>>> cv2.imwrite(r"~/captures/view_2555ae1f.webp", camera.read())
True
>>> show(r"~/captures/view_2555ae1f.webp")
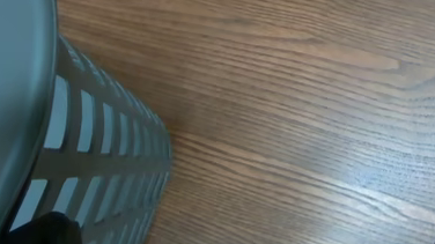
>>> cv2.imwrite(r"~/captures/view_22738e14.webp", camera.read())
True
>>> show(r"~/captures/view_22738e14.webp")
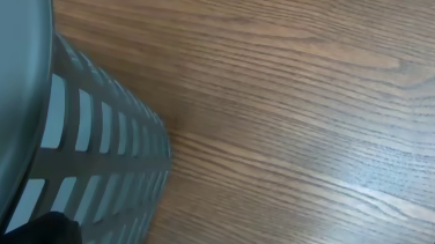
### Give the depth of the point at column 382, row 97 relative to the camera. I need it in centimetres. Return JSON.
{"estimate_cm": 33.4}

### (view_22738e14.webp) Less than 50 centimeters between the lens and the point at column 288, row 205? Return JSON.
{"estimate": true}

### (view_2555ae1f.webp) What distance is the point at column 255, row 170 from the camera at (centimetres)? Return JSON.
{"estimate_cm": 34.8}

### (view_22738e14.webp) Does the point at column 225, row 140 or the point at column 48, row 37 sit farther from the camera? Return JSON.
{"estimate": "point at column 225, row 140"}

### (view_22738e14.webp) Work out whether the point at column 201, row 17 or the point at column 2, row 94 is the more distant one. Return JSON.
{"estimate": "point at column 201, row 17"}

